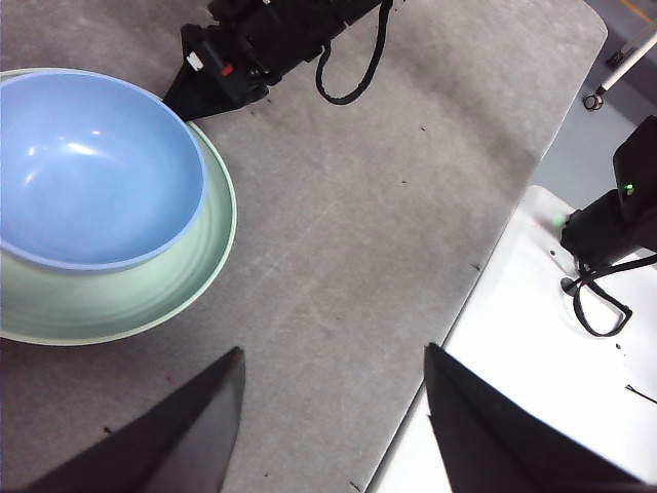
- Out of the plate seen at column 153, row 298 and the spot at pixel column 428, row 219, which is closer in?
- The plate seen at column 153, row 298
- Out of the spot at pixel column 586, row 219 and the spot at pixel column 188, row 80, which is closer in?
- The spot at pixel column 188, row 80
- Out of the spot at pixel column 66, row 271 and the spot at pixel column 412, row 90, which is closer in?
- The spot at pixel column 66, row 271
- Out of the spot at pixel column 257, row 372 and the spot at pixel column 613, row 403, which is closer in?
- The spot at pixel column 257, row 372
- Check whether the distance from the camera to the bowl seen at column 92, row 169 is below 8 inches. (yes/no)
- No
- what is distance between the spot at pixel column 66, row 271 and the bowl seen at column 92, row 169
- About 3.1 inches
